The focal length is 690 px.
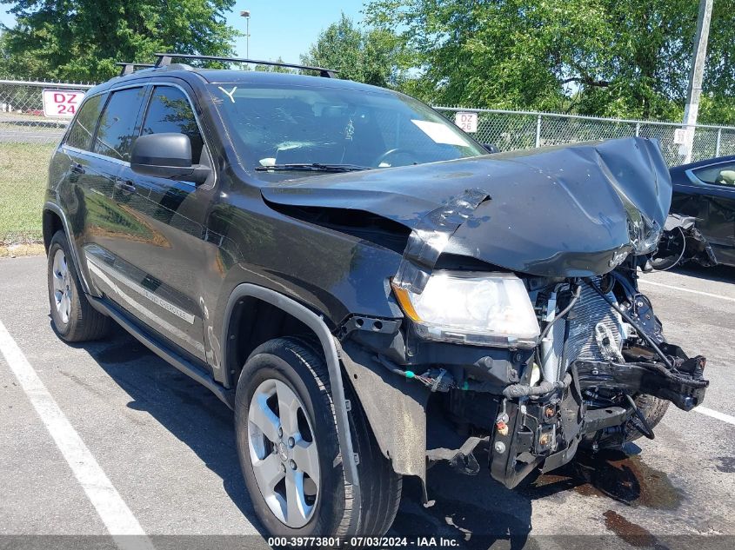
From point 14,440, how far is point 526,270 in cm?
307

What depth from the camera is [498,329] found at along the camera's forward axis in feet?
7.46

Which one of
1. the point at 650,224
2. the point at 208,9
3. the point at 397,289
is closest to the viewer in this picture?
the point at 397,289

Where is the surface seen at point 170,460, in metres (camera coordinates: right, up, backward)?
(-1.04, -0.98, -3.64)

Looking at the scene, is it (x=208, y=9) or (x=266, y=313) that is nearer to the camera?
(x=266, y=313)

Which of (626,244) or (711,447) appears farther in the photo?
(711,447)

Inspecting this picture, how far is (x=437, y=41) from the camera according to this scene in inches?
868

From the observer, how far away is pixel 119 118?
4547mm

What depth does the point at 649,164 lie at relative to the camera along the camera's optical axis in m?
3.30

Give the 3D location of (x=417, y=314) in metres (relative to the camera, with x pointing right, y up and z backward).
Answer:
(0.16, -0.13, -2.25)

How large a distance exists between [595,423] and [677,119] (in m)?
19.8

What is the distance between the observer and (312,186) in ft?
9.25

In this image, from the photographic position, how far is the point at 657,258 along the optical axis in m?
3.71

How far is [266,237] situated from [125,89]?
241 cm

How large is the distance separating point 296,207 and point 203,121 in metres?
1.02

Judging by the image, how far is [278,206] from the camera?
2.82 metres

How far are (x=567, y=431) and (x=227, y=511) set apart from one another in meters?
1.61

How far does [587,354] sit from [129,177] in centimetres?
273

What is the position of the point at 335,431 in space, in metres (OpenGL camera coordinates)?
(-0.11, -0.56, -2.45)

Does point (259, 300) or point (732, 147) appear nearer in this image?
point (259, 300)

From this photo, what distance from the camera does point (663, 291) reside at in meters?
7.85

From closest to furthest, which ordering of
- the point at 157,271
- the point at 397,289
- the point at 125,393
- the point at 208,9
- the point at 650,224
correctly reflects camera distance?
the point at 397,289
the point at 650,224
the point at 157,271
the point at 125,393
the point at 208,9

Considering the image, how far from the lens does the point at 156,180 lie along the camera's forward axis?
371 centimetres
